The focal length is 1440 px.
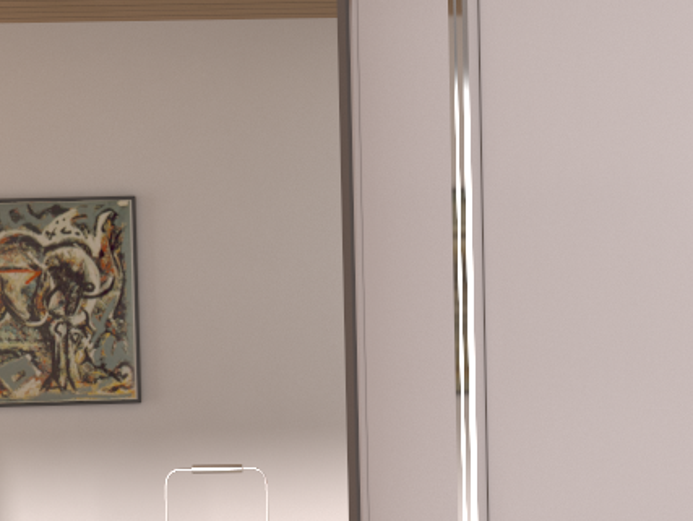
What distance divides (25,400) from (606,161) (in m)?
5.32

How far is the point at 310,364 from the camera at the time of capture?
5605 millimetres

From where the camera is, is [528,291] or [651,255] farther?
[528,291]

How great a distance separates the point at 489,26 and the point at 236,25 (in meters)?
5.10

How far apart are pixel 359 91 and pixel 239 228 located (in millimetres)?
4415

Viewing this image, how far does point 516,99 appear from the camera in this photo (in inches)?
20.3

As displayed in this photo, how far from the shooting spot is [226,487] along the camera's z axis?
5.58 m

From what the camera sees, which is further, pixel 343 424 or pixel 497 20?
pixel 343 424

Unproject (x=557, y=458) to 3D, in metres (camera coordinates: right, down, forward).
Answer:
(0.07, 0.06, 0.46)

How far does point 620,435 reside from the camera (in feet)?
1.25

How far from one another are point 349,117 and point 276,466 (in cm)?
449

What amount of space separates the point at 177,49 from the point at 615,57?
5.29 meters

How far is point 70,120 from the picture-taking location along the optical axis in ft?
18.2

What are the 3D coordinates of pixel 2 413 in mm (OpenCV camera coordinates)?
(-1331, 590, 5522)

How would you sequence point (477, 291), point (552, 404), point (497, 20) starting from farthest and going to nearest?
point (477, 291) → point (497, 20) → point (552, 404)

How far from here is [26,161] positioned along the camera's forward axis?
552cm

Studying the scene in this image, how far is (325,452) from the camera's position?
5.61 m

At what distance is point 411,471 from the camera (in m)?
0.87

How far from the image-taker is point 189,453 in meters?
5.57

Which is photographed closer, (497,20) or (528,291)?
(528,291)

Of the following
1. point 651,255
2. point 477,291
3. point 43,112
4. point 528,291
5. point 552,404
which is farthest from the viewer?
point 43,112

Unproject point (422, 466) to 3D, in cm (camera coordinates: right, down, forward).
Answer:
(4, 12, 81)

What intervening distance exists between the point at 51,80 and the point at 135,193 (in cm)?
54
